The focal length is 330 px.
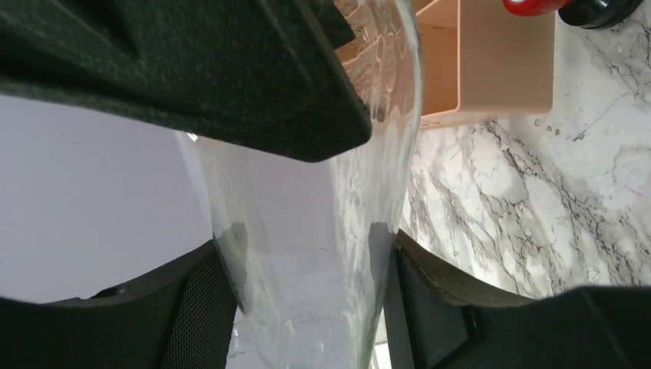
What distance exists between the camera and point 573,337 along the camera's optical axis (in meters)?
0.038

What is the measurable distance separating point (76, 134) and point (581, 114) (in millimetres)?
742

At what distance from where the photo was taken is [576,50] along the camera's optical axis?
235 mm

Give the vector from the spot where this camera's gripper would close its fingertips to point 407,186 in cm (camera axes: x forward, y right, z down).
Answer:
(30.7, 11.5, -2.2)

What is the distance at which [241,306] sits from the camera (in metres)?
0.121

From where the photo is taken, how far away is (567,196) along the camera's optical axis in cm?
24.7

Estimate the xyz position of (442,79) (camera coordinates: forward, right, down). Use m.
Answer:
(0.293, 0.101, -0.096)

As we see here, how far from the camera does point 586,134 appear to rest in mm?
232

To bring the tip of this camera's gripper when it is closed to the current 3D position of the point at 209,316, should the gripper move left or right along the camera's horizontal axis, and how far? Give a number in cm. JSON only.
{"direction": "left", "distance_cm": 2.8}

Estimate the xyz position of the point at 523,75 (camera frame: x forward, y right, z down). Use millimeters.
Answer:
(243, 143, -83)

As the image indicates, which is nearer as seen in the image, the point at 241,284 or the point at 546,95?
the point at 241,284

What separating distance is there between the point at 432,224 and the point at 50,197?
61.9cm

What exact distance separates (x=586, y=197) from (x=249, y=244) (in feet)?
0.808

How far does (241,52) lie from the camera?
0.143 feet

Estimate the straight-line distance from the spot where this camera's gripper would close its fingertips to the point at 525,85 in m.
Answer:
0.204

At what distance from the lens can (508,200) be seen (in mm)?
299

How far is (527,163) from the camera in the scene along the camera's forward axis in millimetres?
278

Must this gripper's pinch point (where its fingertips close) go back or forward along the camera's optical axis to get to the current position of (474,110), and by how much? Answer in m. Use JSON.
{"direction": "forward", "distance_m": 0.083}

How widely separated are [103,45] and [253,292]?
0.090 m

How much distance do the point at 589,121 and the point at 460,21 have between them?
0.377ft

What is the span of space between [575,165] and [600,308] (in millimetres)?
259

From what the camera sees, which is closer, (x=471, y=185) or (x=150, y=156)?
(x=471, y=185)

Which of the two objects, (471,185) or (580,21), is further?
(471,185)

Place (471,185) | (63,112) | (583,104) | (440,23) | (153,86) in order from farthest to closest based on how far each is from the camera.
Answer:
(63,112), (471,185), (440,23), (583,104), (153,86)

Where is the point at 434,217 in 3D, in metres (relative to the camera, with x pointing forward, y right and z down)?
(0.404, 0.129, 0.035)

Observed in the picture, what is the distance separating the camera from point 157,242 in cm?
58.3

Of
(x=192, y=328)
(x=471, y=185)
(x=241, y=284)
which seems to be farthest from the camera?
(x=471, y=185)
